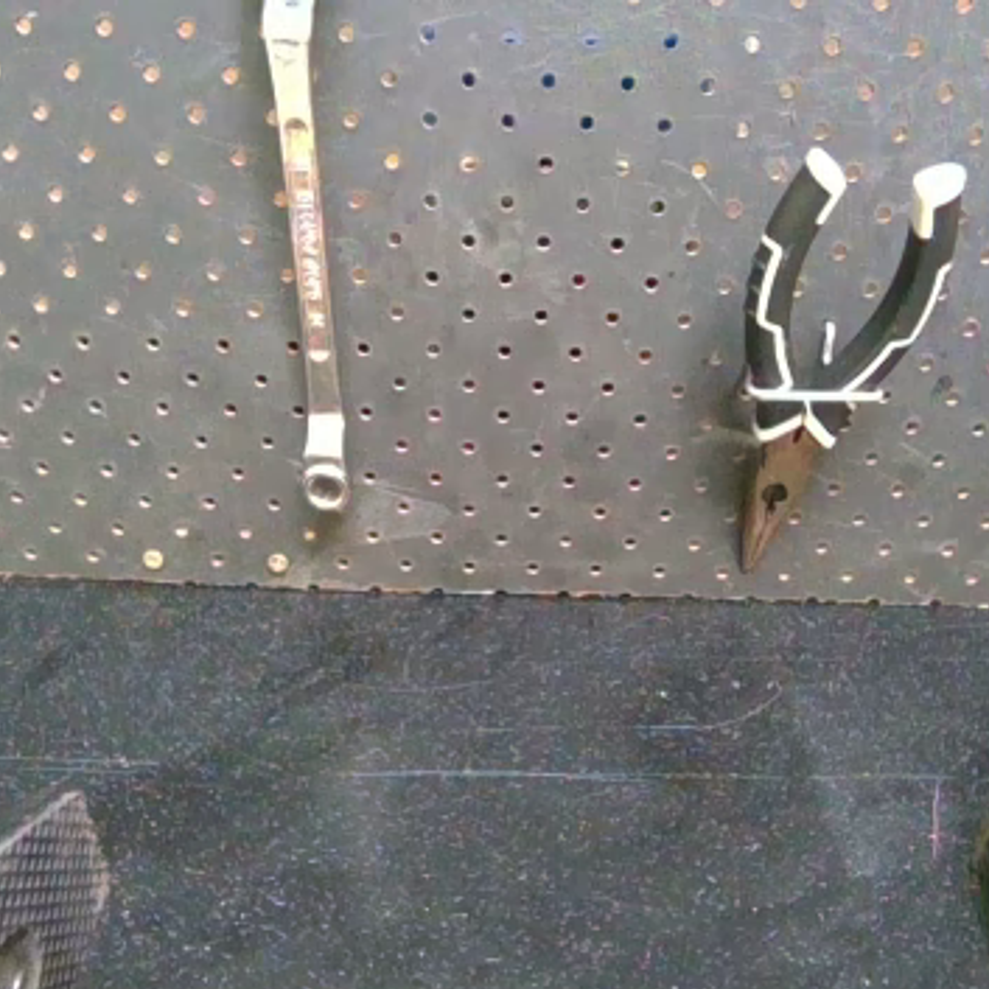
Which vertical way does the arm shift, in its camera's picture, to aim straight at the long wrench?
Answer: up
What's the left-right separation from the fingertips to the long wrench, in cm?
Answer: 8.0 left
I need the approach-axis distance from the fingertips to the long wrench. (in cm)
Answer: 22.3
